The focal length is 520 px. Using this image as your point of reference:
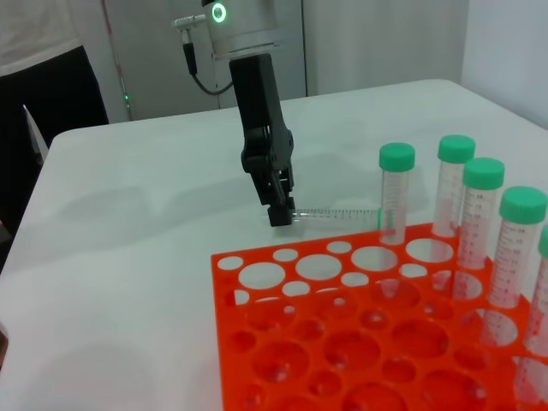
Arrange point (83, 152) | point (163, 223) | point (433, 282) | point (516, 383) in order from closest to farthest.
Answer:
point (516, 383)
point (433, 282)
point (163, 223)
point (83, 152)

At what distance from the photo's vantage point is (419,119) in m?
0.720

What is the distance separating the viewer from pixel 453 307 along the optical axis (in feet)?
0.968

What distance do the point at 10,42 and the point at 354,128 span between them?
892mm

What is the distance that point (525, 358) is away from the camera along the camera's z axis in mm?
262

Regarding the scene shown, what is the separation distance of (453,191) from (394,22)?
0.969m

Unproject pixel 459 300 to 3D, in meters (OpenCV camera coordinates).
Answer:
(0.103, 0.053, 0.300)

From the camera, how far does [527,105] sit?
2.279ft

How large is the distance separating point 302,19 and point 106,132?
132.5 cm

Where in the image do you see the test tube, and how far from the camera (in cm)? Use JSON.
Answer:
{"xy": [335, 212], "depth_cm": 51.5}

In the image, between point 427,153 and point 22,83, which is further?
point 22,83

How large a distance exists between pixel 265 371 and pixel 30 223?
0.355m

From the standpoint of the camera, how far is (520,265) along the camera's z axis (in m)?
0.276

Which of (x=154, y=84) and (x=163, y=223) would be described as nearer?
(x=163, y=223)

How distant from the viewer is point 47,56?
1.263 metres

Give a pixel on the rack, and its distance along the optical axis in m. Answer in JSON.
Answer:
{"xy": [236, 360], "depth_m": 0.278}

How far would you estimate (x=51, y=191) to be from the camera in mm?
589

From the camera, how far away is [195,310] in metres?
0.401

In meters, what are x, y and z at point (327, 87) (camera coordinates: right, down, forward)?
(0.161, -0.405, 1.757)
